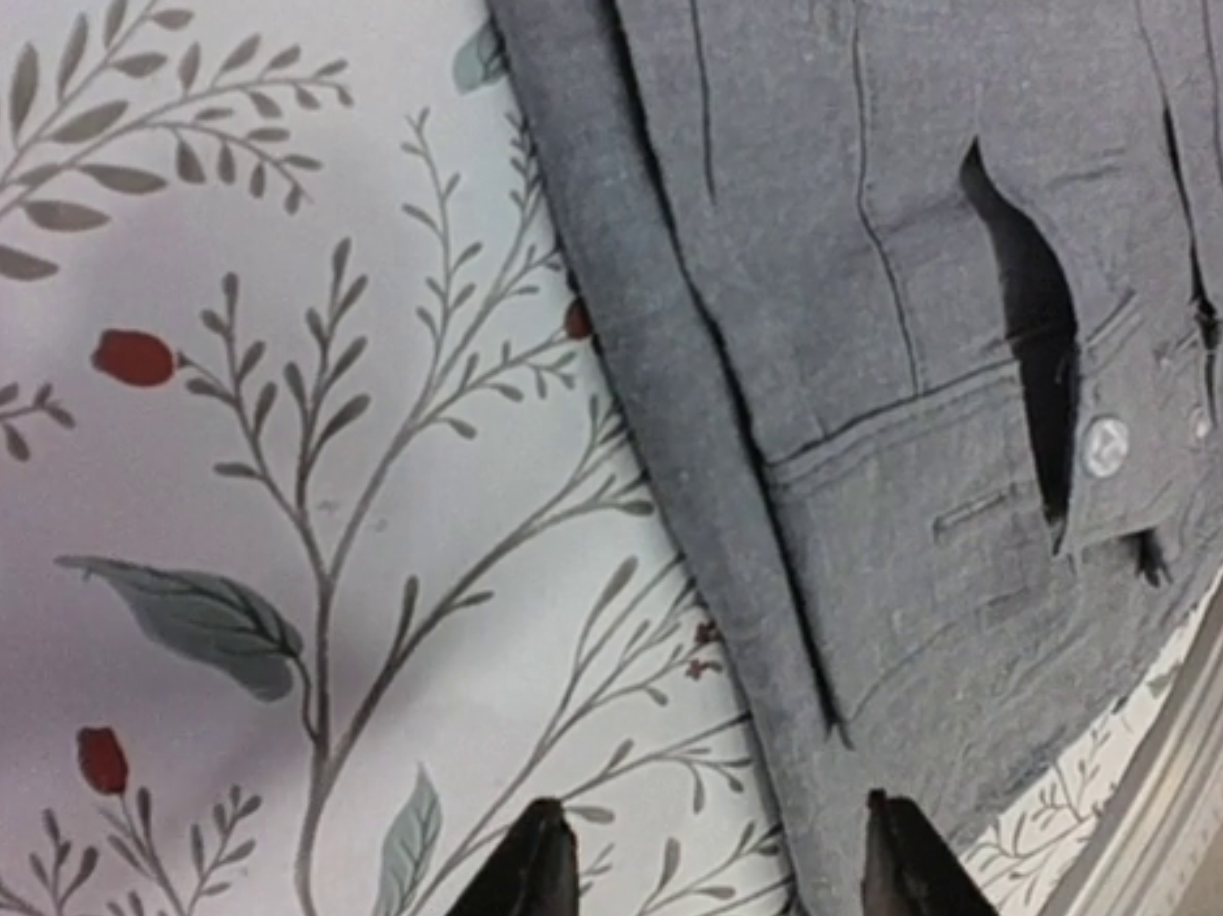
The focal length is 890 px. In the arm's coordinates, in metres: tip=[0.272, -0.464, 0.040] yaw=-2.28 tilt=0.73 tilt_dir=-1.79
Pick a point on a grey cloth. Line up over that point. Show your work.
Grey cloth: pixel (880, 69)
Spot straight below the gripper: (563, 715)
Gap right in the picture: about 0.053 m
Gap up in the picture: about 0.097 m
Picture right, in the arm's axes = (cos(yaw), sin(yaw)) = (cos(-2.28), sin(-2.28)) = (-0.651, -0.759)
Picture up, in the arm's axes = (-sin(yaw), cos(yaw)) = (0.759, -0.651)
Move = gap right * picture right + gap up * picture up = 0.053 * (-0.651, -0.759) + 0.097 * (0.759, -0.651) = (0.039, -0.103) m
Target = tip + move = (0.272, -0.464) + (0.039, -0.103) = (0.311, -0.567) m
Length of the move = sqrt(0.039^2 + (-0.103)^2) = 0.110 m
Lined up to begin with (within 0.02 m)? 0.110 >= 0.02, so no
